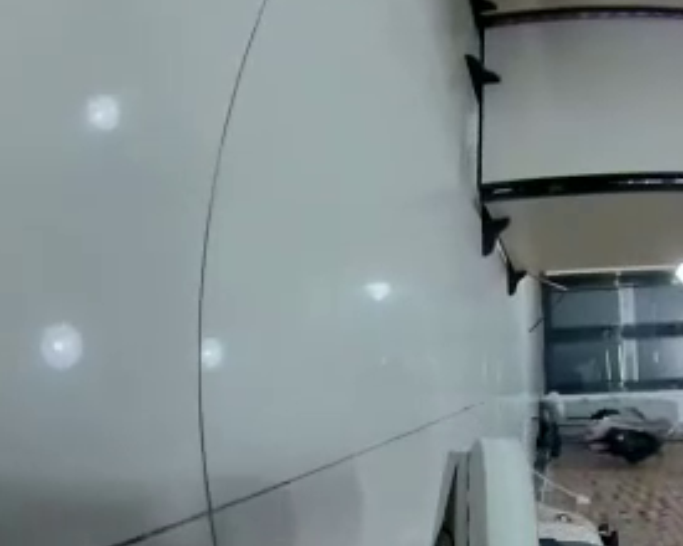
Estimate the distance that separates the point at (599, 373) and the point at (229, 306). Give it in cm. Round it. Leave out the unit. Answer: 553
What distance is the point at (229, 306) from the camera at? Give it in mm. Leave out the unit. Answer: 320
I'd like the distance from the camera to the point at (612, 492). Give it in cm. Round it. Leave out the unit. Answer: 170
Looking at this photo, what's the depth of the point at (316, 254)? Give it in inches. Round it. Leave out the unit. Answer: 17
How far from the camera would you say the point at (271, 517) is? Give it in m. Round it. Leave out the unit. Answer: 0.30
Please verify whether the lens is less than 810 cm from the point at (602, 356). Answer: yep
